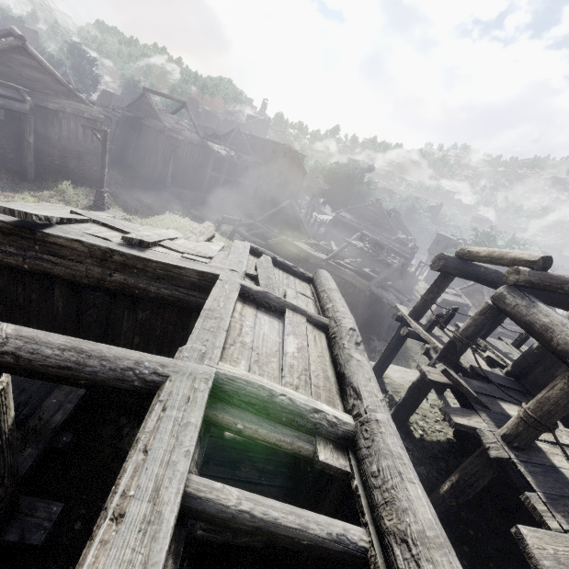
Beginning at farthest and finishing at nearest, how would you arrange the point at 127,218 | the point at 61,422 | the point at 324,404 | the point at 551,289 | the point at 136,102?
the point at 136,102, the point at 127,218, the point at 551,289, the point at 61,422, the point at 324,404

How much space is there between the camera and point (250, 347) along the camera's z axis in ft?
12.6

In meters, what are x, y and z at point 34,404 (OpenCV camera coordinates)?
(-4.46, 2.14, 5.24)

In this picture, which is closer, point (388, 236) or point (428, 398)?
point (428, 398)

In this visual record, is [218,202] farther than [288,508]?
Yes

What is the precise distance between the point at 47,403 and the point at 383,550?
5766 mm

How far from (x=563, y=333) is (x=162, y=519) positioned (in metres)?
6.27

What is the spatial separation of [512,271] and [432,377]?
2813mm

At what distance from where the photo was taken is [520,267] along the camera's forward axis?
242 inches

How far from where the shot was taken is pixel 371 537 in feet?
8.23

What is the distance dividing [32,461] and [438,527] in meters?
5.46

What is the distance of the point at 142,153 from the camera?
3321cm

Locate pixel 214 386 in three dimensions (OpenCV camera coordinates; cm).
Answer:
(-70, 102, 294)

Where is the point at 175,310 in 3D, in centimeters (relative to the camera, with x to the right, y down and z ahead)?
(-197, 46, 530)

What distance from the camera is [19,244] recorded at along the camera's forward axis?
463 centimetres

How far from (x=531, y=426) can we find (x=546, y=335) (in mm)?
1568

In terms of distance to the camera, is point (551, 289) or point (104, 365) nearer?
point (104, 365)

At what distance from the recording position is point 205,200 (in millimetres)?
35966

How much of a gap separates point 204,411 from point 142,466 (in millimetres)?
789

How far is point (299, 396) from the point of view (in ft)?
10.9

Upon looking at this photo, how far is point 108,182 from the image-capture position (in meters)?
26.3

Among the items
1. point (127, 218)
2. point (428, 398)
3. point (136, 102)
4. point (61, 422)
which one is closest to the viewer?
point (61, 422)

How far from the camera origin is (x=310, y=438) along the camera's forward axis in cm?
314
